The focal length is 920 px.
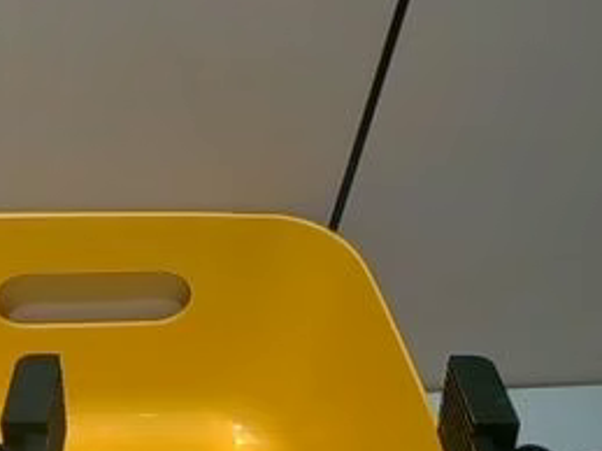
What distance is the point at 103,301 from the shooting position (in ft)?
1.253

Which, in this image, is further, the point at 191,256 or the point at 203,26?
the point at 191,256

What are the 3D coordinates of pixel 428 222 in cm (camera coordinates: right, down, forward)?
(5.3, -0.2, 39.1)

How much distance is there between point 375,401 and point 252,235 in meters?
0.080

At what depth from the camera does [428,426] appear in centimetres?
31.1

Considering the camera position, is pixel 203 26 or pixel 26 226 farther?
pixel 26 226

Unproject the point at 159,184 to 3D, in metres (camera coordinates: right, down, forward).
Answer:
(-0.054, -0.015, 0.345)

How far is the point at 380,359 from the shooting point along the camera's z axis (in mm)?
344

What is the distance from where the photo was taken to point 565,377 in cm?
49.8

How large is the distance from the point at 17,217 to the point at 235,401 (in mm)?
147

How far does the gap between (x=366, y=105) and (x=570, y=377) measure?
23.3 cm

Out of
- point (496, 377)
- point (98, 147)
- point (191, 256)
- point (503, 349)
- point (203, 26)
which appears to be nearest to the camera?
point (496, 377)

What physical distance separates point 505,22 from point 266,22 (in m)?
0.085

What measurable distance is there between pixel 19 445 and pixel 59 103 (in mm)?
183

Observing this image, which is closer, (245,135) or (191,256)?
(245,135)

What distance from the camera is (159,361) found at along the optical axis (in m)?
0.404

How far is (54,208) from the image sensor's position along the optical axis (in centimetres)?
34.1

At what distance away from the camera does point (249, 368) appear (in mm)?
417

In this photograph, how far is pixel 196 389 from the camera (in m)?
0.422

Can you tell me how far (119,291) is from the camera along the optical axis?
380 millimetres

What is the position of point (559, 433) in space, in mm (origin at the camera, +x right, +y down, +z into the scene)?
(128, 104, 475)

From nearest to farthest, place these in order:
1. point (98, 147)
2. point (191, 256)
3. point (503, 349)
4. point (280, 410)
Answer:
point (98, 147) < point (191, 256) < point (280, 410) < point (503, 349)

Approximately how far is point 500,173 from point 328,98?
0.087 metres
